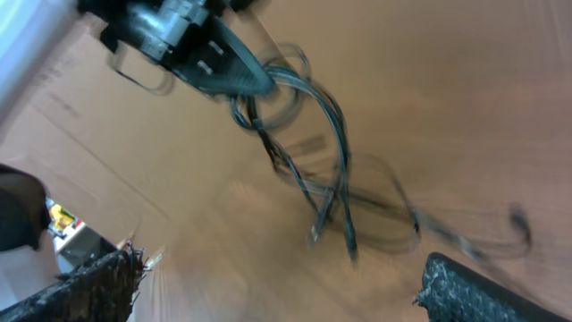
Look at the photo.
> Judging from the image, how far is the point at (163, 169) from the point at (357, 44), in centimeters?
63.9
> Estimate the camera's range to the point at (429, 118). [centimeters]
52.5
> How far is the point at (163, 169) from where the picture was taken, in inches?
34.1
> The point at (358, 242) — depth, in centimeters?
42.9
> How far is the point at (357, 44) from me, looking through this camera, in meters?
0.666
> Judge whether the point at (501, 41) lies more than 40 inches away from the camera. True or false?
False.
